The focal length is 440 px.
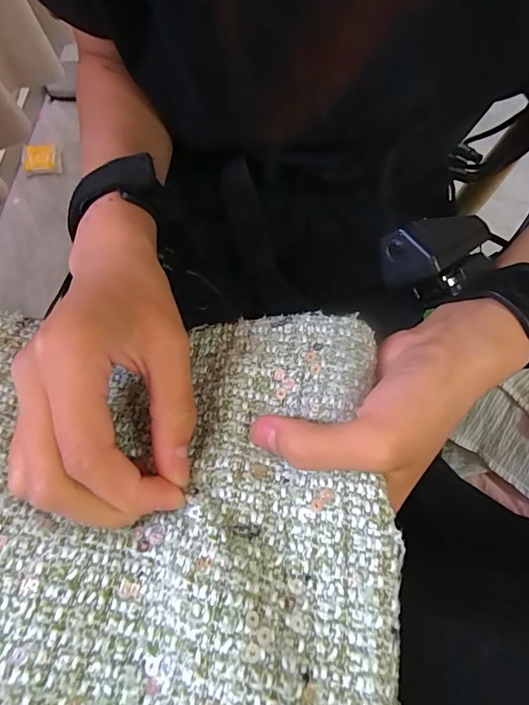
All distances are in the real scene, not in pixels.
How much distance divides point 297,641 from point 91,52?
34.2 centimetres

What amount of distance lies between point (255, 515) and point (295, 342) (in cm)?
7.5

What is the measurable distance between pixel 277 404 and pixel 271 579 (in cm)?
6.7

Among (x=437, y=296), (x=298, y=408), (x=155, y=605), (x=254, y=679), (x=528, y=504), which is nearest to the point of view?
(x=254, y=679)

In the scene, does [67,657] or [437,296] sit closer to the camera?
[67,657]

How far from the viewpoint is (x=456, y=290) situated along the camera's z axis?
21.9 centimetres

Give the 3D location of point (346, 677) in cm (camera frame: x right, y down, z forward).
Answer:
(2.5, 9.8, 14.0)

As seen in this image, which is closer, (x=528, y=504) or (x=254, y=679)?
(x=254, y=679)

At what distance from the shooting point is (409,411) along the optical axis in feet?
0.530

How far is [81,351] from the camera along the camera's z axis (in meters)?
0.150

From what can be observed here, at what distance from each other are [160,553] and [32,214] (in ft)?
3.646

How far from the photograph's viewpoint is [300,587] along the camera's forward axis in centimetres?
15.3

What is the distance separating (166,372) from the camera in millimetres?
172

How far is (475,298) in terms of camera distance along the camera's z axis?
0.698ft

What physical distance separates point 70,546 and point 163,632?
0.042 m

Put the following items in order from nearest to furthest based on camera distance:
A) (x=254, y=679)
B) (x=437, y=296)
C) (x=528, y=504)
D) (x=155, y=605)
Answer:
(x=254, y=679) → (x=155, y=605) → (x=437, y=296) → (x=528, y=504)

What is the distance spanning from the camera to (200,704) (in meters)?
0.135

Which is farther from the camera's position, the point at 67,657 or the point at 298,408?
the point at 298,408

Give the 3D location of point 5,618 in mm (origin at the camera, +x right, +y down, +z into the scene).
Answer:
(-82, 84, 149)

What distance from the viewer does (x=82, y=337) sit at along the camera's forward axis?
152 millimetres

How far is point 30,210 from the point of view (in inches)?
41.94

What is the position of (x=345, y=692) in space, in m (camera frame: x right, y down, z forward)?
(0.025, 0.101, 0.138)
